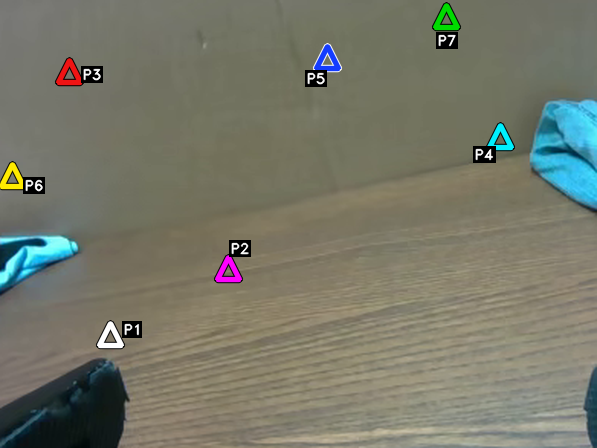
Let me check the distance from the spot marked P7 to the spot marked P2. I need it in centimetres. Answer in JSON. {"estimate_cm": 36.7}
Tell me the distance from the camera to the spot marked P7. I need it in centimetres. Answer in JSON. {"estimate_cm": 52.0}
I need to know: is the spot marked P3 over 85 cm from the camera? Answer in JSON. {"estimate": false}
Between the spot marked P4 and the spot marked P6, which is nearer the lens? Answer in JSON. {"estimate": "spot marked P4"}
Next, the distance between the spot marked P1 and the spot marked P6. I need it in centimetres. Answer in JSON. {"estimate_cm": 35.0}
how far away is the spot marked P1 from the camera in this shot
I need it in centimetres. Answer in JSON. {"estimate_cm": 51.9}
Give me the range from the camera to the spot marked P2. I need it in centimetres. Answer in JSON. {"estimate_cm": 56.2}
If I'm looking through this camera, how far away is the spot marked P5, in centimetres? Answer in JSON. {"estimate_cm": 56.6}
